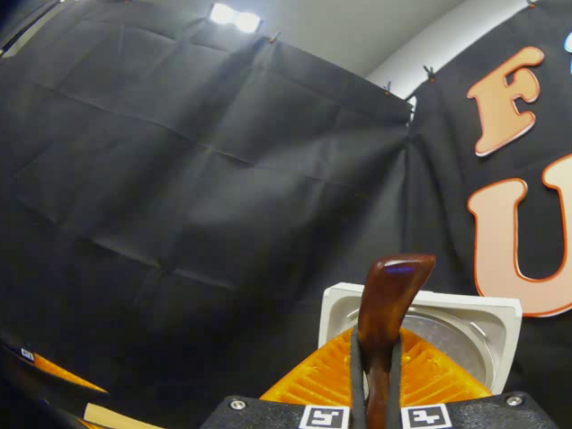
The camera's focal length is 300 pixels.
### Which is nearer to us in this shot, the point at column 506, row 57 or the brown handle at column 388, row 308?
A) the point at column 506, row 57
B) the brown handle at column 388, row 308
B)

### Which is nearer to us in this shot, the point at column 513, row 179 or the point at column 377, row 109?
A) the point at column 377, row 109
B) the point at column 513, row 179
B)

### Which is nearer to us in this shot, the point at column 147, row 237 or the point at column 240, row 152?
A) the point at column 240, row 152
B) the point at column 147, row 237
B)

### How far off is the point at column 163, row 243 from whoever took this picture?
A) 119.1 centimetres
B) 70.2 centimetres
B)

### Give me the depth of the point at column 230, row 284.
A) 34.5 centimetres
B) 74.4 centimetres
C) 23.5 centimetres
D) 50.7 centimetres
B)

